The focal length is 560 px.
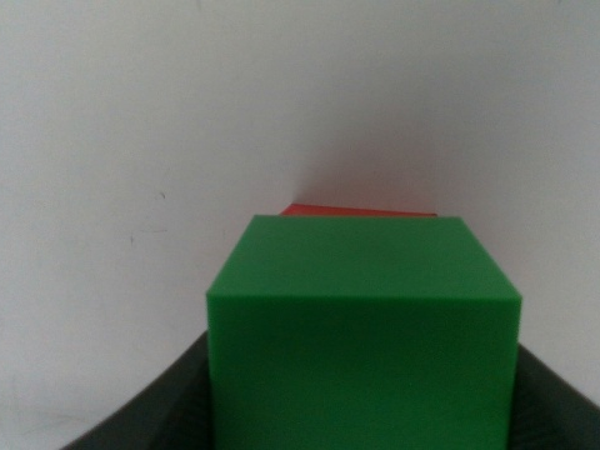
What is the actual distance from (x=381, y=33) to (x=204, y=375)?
0.128 metres

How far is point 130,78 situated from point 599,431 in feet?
0.550

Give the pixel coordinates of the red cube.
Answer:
(354, 211)

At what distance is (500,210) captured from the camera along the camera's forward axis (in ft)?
0.605

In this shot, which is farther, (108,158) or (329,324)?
(108,158)

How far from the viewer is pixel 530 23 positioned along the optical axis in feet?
0.579

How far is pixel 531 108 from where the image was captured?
0.180 metres

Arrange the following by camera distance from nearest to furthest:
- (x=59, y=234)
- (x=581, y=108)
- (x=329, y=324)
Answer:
(x=329, y=324) → (x=581, y=108) → (x=59, y=234)

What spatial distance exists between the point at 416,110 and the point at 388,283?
0.097m

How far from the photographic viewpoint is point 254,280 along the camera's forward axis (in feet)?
0.339

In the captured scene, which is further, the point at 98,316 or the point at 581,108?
the point at 98,316

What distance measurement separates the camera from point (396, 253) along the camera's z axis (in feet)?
0.395

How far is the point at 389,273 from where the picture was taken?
107mm

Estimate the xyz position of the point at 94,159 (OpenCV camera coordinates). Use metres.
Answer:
(-0.070, -0.022, 0.195)

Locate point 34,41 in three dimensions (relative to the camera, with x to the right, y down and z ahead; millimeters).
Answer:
(-88, -61, 192)

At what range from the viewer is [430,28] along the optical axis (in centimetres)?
18.0

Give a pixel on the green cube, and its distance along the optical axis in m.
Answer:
(360, 338), 0.097 m

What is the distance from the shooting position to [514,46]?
0.584 feet

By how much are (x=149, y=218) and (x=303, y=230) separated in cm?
7.7
